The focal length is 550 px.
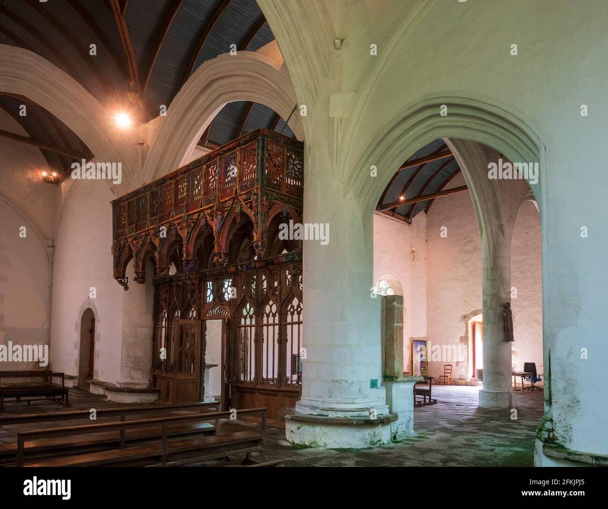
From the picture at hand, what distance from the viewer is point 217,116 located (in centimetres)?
1311

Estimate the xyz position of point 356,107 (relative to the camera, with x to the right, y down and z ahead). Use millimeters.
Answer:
(661, -1869, 6992)

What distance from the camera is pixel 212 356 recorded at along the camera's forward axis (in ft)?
43.7

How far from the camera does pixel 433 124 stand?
258 inches

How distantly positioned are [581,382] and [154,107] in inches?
399

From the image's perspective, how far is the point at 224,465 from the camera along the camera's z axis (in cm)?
535

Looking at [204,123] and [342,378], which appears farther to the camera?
[204,123]

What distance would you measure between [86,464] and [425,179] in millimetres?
15998

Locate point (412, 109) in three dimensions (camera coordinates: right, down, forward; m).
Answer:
(1.27, -1.69, 6.44)

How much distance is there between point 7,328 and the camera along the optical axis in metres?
15.4

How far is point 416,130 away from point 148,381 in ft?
25.3

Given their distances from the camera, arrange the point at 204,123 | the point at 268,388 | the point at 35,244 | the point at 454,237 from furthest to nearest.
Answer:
the point at 454,237, the point at 35,244, the point at 204,123, the point at 268,388

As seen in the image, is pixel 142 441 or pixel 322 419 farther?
pixel 322 419

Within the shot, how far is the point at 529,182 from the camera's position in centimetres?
545

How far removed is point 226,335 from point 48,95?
691cm

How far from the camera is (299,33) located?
281 inches

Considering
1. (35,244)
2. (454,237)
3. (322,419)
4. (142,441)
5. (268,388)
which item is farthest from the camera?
(454,237)

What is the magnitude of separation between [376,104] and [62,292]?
12.1 meters

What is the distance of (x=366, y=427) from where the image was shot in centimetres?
645

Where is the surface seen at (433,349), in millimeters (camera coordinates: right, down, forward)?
(4503, 3310, 19125)

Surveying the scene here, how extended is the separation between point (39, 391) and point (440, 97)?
8.88 meters

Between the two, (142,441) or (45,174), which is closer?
(142,441)

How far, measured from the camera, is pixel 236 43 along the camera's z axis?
11312mm
